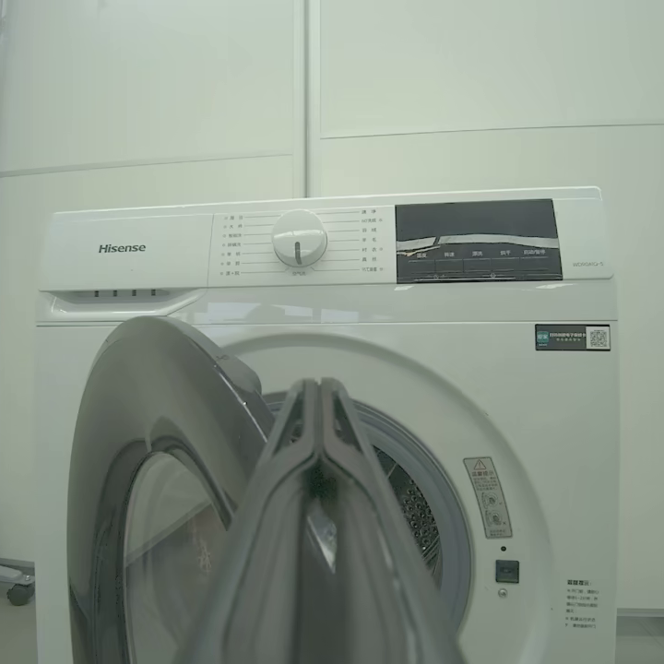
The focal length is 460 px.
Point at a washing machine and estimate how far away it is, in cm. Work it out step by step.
Pixel: (419, 296)
Edge pixels: (35, 425), (618, 425)
Apparent size = 618 − 35 = 583 px
True size ≈ 56.1 cm
Distance from the camera = focal length × true size / apparent size = 460 × 56.1 / 583 = 44.3 cm
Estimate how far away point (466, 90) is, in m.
1.032
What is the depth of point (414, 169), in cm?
104.5
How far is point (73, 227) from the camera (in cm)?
49.1
